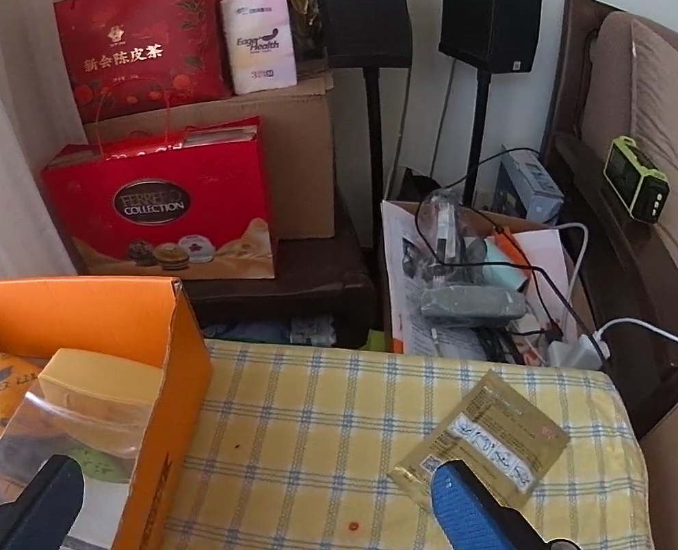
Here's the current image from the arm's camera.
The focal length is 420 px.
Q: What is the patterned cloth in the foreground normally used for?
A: Covering and protecting a table
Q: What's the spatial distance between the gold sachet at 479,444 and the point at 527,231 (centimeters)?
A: Close to 55.7 centimeters.
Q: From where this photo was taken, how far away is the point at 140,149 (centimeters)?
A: Around 50.4 centimeters.
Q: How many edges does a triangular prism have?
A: Nine edges
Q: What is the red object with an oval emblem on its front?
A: It is a Ferrero Collection gift bag.
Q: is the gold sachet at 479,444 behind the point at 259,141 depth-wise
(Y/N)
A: N
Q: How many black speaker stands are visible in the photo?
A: Two stands
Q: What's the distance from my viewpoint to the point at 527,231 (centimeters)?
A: Somewhere near 72.5 centimeters.
